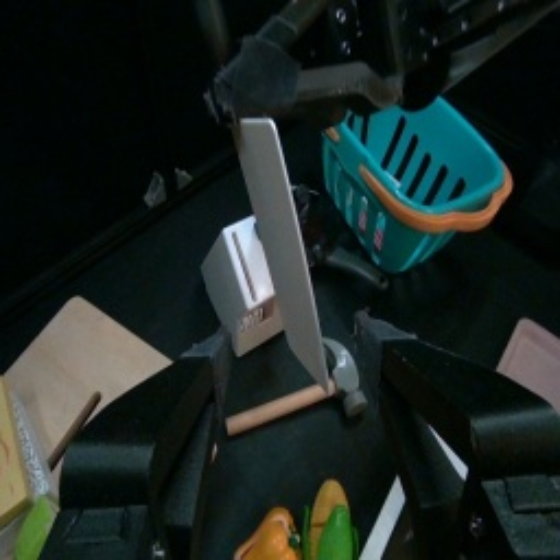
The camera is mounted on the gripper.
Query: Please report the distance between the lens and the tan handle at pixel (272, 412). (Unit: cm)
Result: Depth: 34.3 centimetres.
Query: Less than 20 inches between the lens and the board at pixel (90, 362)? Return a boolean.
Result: true
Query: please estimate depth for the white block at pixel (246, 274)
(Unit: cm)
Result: Somewhere near 31.7 centimetres.
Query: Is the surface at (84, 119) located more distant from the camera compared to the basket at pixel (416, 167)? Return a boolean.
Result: false
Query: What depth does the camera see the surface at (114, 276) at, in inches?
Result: It's about 16.7 inches away.
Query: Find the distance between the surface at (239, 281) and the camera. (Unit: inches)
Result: Maybe 12.3 inches.
